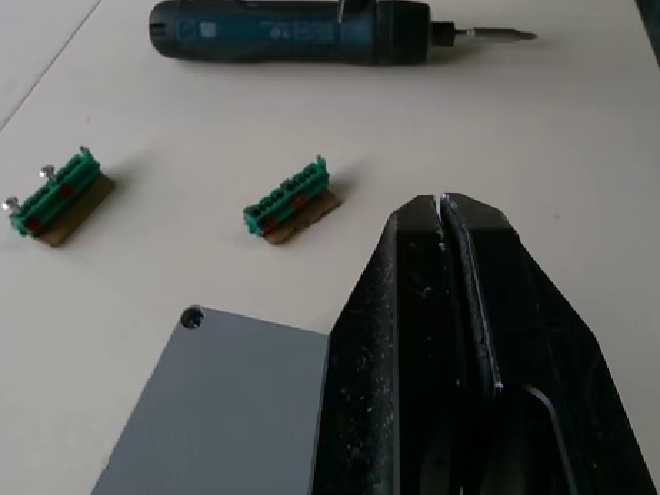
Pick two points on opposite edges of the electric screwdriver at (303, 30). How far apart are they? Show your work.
Actual size ≈ 24.1 cm
Opposite edges: (149, 28), (533, 35)
Apparent size = sqrt((533 - 149)^2 + (35 - 28)^2) = 384 px
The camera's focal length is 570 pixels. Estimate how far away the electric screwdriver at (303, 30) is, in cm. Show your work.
Distance from the camera = focal length * actual size / apparent size = 570 * 24.1 / 384 = 35.8 cm
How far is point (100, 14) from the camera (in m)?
0.396
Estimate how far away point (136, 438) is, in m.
0.156
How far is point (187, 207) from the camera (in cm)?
28.2
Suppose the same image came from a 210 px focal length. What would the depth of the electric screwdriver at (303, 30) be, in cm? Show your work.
Distance from the camera = focal length * actual size / apparent size = 210 * 24.1 / 384 = 13.2 cm
